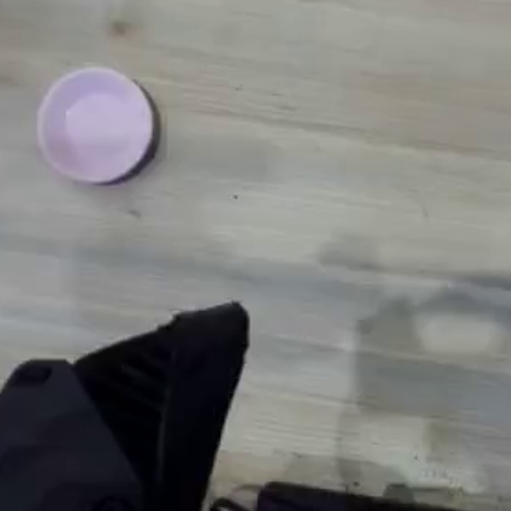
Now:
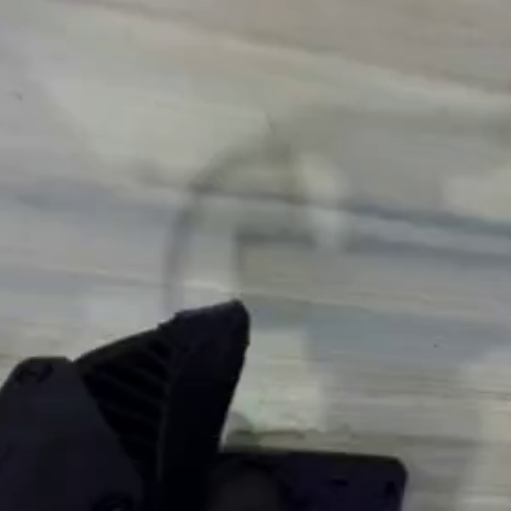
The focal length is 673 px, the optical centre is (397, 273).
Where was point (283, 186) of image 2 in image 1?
[439, 264]
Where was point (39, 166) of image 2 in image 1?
[246, 250]
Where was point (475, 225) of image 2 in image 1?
out of view
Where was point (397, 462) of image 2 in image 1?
out of view
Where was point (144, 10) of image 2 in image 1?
[330, 129]
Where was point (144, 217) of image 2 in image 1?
[322, 291]
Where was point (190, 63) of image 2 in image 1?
[363, 167]
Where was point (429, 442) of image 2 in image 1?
out of view
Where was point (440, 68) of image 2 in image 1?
out of view
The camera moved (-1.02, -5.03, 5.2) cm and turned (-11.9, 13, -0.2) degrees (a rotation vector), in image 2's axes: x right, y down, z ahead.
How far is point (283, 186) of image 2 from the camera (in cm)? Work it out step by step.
In image 1: (439, 264)
Lens distortion: small
Without the rotation = (439, 264) rotated by (11.9, -13, 0.2) degrees = (284, 120)
Disparity in y = 120 − 186 = -66 px
Pixels from centre = 120 − 273 = -153 px
Depth = (focal length × move down − pixels from centre × move ahead) ÷ disparity = (673 × (-5.03) − (-153) × 5.2) ÷ (-66) = (-3385.19 − (-795.6)) ÷ (-66) = -2589.59 ÷ (-66) = 39.2 cm
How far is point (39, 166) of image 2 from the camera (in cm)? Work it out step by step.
In image 1: (246, 250)
Lens distortion: small
Without the rotation = (246, 250) rotated by (11.9, -13, 0.2) degrees = (66, 97)
Disparity in y = 97 − 166 = -69 px
Pixels from centre = 97 − 273 = -176 px
Depth = (focal length × move down − pixels from centre × move ahead) ÷ disparity = (673 × (-5.03) − (-176) × 5.2) ÷ (-69) = (-3385.19 − (-915.2)) ÷ (-69) = -2469.99 ÷ (-69) = 35.8 cm
